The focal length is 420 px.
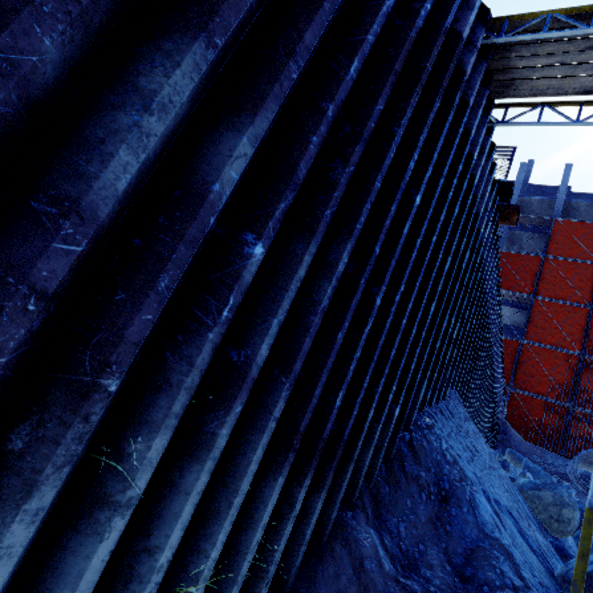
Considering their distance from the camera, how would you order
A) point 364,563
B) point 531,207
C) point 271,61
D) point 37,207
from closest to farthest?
point 37,207 → point 271,61 → point 364,563 → point 531,207

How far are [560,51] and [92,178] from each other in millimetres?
6793

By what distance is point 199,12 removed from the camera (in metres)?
1.91

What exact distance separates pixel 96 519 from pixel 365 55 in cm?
341

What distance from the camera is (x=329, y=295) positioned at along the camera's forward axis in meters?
3.46

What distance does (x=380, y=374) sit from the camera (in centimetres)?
498

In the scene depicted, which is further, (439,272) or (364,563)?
(439,272)

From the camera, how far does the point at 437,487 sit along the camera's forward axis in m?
6.11

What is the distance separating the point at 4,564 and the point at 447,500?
5709 millimetres

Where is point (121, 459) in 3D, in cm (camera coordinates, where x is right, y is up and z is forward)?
(-86, -80, 214)

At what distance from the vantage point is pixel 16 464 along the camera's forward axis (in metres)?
1.71

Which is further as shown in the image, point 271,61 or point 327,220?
point 327,220

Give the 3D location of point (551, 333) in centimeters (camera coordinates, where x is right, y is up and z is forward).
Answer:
(1977, -283, 3282)

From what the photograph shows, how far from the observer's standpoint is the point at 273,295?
2.90m

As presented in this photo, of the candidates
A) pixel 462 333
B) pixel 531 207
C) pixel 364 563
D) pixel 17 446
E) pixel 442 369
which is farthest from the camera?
pixel 531 207

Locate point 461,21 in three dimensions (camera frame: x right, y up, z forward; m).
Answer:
(1.97, 3.29, 4.93)

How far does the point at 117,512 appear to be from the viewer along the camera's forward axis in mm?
2099

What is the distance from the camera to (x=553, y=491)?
9127 mm

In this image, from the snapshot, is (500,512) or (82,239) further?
(500,512)

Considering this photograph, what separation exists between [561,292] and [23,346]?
39.3 meters

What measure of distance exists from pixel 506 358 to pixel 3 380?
36.6 m

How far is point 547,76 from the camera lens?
6.17 meters

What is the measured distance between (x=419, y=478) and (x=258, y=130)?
5411 millimetres
